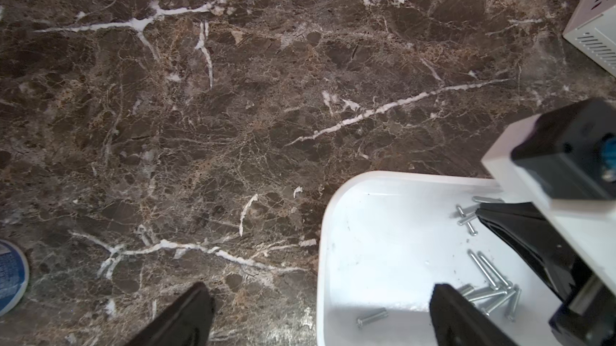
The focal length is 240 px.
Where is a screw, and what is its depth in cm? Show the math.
Location: (364, 320)
Edge pixels: (356, 324), (387, 311)
Apparent size = √((387 - 356)² + (324 - 311)²) = 34 px
Actual size ≈ 3.3 cm
Distance from the camera = focal length × actual size / apparent size = 240 × 3.3 / 34 = 23.3 cm
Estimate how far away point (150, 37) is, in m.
0.26
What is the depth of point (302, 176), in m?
0.26
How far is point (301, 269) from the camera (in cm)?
24.6
